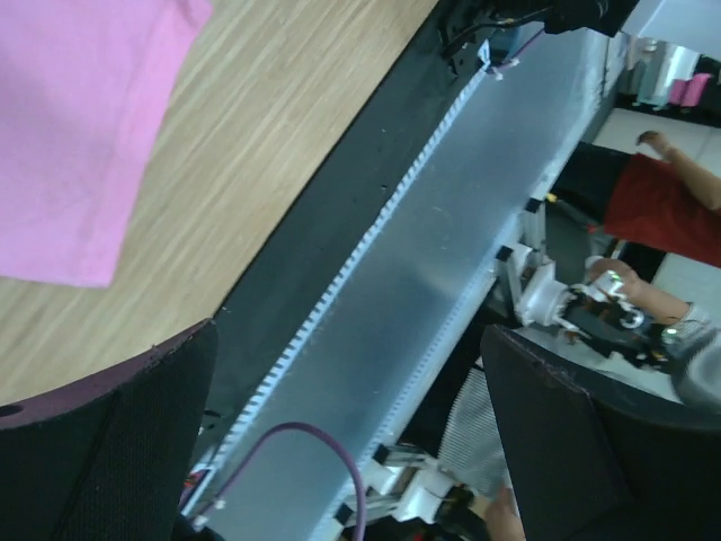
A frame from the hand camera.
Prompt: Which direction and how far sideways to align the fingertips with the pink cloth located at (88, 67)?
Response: Left: 130 millimetres.

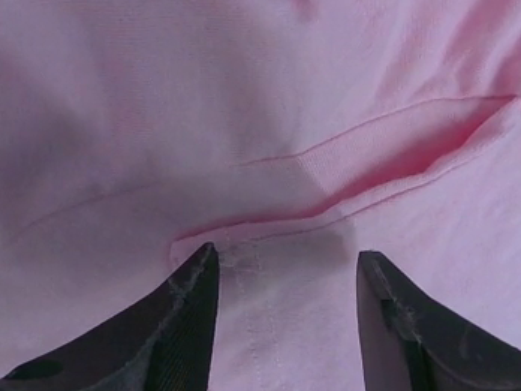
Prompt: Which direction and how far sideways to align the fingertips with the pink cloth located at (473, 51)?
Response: Right: 52 millimetres.

